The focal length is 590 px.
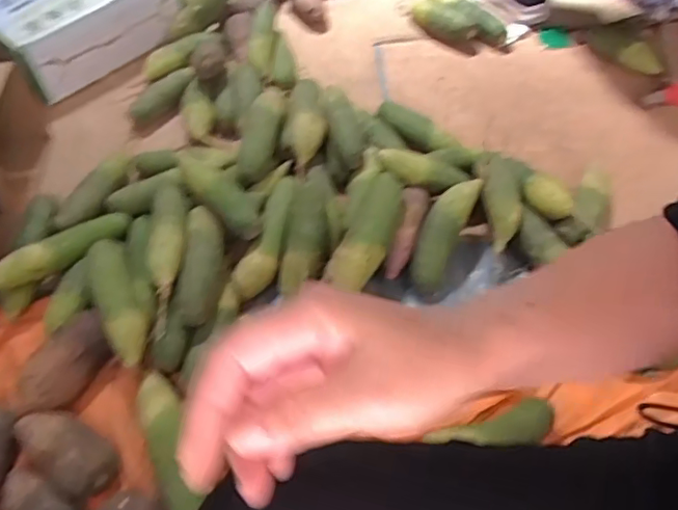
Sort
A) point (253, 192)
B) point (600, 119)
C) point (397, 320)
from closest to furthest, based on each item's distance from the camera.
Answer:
point (397, 320), point (253, 192), point (600, 119)

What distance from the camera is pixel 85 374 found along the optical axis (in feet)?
2.669

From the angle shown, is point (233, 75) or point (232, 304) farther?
point (233, 75)

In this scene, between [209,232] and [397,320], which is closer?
[397,320]

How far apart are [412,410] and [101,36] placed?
1.211 m

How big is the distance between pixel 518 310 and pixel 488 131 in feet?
2.811

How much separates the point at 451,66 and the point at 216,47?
49.1 cm

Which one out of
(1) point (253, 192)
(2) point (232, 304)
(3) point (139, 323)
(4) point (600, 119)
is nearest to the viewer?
(3) point (139, 323)

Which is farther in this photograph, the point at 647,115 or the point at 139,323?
the point at 647,115

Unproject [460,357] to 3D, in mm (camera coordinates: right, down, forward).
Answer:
(51, 43, 249)

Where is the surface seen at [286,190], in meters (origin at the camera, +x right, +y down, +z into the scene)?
(-0.084, -0.102, 0.934)

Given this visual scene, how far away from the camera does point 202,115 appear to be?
1116 mm

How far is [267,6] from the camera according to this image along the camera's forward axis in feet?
4.081

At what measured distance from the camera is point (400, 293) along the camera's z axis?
897mm

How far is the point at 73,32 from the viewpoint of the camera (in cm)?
115.1

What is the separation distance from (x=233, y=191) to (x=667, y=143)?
0.804 metres

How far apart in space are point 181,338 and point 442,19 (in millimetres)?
923

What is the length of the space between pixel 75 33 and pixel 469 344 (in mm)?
1168

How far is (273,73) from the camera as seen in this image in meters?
1.189

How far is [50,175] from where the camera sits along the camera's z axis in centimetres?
113.3

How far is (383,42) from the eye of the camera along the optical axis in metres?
1.311

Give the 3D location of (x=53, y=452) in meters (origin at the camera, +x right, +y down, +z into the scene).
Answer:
(-0.342, 0.237, 0.714)

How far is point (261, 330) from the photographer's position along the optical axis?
9.28 inches
